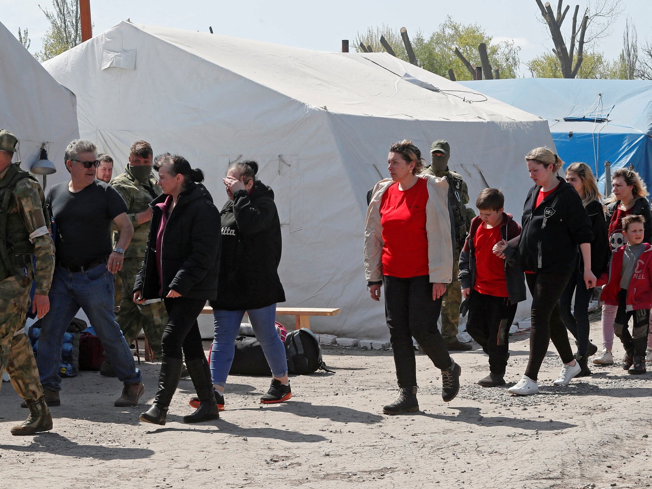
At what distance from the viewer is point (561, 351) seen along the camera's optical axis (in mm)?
14095

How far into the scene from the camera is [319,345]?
690 inches

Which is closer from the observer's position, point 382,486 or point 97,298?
point 382,486

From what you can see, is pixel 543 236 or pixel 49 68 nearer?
pixel 543 236

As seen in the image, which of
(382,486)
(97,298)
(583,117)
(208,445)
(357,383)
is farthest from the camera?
(583,117)

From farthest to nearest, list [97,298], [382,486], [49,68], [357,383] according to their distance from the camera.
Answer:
[49,68] > [357,383] > [97,298] > [382,486]

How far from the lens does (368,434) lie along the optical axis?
1113cm

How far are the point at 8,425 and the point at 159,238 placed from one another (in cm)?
151

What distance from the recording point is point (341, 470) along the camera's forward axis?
9.59 meters

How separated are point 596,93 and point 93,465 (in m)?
28.4

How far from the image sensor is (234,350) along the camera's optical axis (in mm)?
13885

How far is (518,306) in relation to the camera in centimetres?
2277

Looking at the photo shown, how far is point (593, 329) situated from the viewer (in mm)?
21661

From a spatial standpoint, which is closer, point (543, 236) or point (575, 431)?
point (575, 431)

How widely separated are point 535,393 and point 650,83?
2375 centimetres

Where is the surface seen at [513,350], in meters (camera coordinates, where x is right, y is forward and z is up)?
(1.89, 18.77, -1.07)

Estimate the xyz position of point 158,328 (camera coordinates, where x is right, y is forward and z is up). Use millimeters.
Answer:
(-1433, 15958, -716)

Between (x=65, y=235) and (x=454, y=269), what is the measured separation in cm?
695

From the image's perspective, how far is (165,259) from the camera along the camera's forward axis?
37.7 feet

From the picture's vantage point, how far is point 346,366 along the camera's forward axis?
56.7ft

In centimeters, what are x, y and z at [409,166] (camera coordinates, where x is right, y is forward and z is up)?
(54, 1194, 50)

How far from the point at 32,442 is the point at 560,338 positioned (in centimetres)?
482

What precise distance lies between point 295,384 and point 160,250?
373cm
